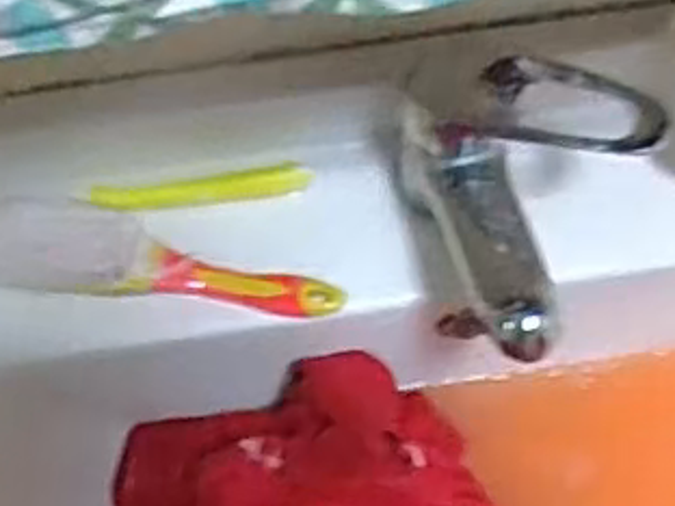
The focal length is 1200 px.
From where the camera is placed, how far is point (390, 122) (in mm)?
557

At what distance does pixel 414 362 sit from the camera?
0.649 meters

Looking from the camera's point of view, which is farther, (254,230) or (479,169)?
(254,230)

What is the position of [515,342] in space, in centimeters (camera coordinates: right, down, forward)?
(7.1, 3.6, 48.5)

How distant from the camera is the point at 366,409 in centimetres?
55.7

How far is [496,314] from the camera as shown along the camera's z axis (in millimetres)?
490

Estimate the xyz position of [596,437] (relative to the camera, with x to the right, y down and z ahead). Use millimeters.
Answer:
(134, 96, 637)

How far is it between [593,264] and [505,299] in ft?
0.553

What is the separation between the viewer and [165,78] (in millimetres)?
595

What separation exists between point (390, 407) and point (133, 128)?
0.190 metres

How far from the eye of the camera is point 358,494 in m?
0.538

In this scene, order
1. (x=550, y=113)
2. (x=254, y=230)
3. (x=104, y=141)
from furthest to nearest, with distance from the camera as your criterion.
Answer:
(x=254, y=230)
(x=104, y=141)
(x=550, y=113)

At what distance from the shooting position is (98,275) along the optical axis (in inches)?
21.96

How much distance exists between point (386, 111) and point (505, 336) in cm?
12.8

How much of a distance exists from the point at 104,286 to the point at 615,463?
277 mm

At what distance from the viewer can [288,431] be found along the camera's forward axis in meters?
0.551

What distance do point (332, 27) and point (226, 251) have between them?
188mm

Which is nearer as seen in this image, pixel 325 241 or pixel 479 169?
pixel 479 169

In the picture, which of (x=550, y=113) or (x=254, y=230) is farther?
(x=254, y=230)

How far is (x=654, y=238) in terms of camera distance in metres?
0.637

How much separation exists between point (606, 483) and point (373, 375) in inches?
5.52

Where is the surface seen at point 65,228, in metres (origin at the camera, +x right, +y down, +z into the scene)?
(-0.127, -0.012, 0.556)

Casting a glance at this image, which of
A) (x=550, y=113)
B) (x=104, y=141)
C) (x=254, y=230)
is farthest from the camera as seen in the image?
(x=254, y=230)
